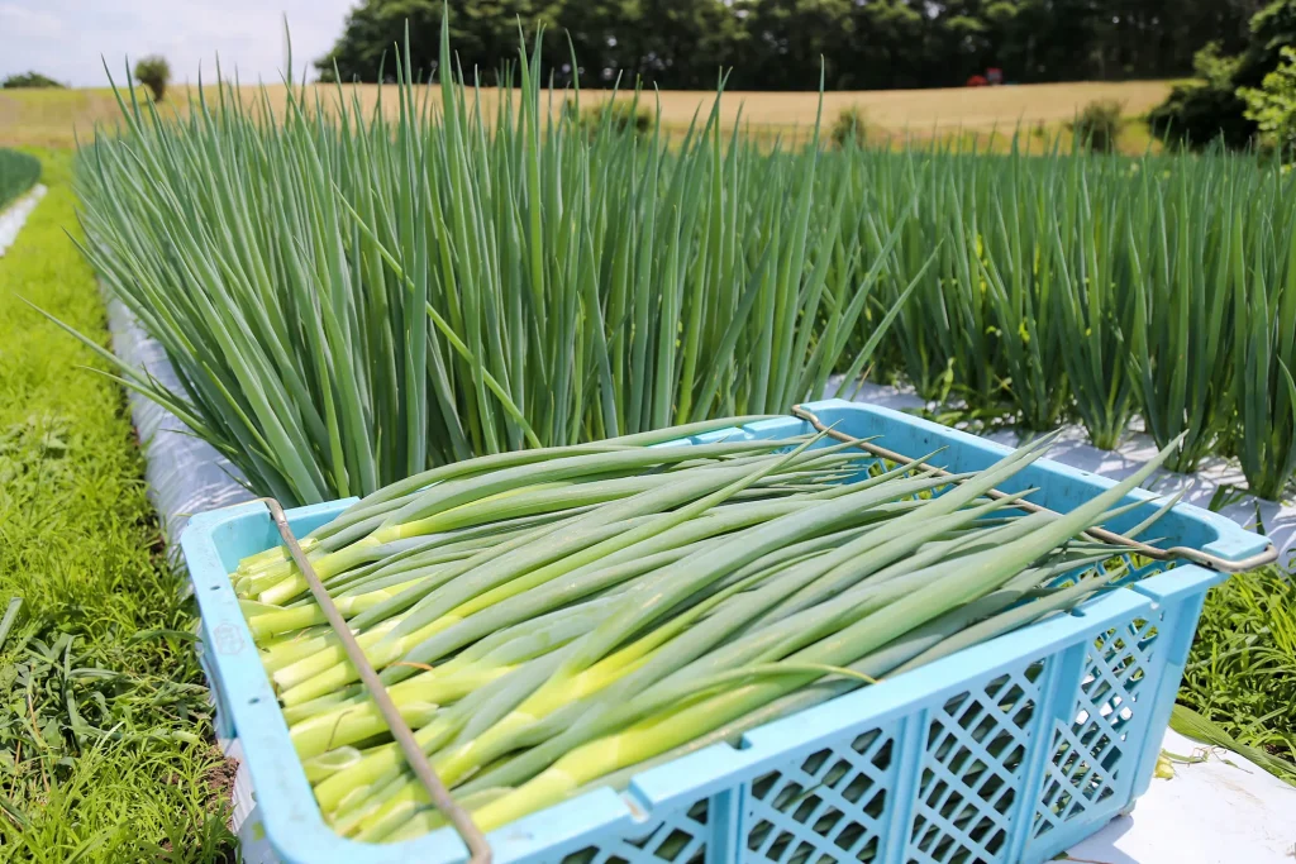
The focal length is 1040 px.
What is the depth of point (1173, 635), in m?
0.594
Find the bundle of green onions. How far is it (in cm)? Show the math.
Position in the image: (639, 605)
Opposite edges: (276, 677), (1157, 515)
Apparent span = sqrt((1157 - 276)^2 + (677 - 515)^2) = 896 px
Physical span ≈ 45.5 cm
Depth = focal length * physical span / apparent span = 1040 * 45.5 / 896 = 52.8 cm
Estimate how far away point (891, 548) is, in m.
0.540
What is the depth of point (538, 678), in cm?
47.5
